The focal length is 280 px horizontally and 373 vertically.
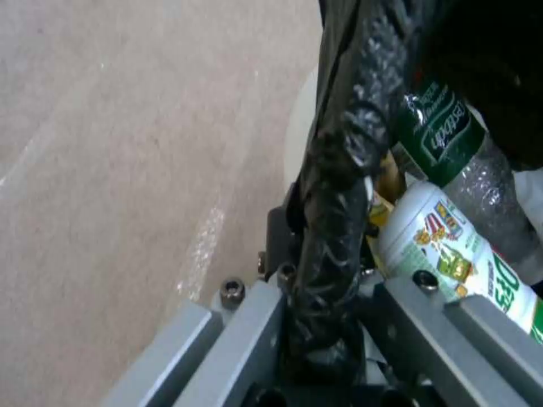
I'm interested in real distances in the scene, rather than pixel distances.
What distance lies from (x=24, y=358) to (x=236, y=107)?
0.514m

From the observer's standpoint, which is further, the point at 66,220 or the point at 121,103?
the point at 121,103

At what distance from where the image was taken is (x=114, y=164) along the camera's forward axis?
1.897 feet

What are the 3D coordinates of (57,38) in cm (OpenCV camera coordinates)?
(-58.4, -34.3, 74.7)

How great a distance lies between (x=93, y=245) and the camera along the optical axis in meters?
0.508

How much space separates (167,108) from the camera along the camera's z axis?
25.14 inches

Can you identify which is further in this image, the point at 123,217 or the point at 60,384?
the point at 123,217

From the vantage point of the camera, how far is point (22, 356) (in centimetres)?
43.6

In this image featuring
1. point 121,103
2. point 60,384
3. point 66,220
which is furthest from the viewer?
point 121,103

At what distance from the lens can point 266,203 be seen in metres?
0.535

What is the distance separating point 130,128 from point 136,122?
16 mm

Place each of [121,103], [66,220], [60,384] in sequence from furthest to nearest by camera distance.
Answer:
[121,103], [66,220], [60,384]

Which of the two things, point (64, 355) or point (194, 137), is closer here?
point (64, 355)

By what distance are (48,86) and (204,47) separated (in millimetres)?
390

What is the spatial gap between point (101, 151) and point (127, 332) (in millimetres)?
313

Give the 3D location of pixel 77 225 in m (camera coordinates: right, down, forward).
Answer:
(-0.371, 0.029, 0.524)

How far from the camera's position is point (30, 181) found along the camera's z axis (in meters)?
0.565

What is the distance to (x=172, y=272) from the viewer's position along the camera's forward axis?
0.485 m

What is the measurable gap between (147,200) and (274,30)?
0.479 meters

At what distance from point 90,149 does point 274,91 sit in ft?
1.375

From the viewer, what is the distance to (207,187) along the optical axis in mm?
552

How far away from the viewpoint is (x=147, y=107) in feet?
2.104

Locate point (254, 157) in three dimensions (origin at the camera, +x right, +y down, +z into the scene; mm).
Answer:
(-33, -76, 579)
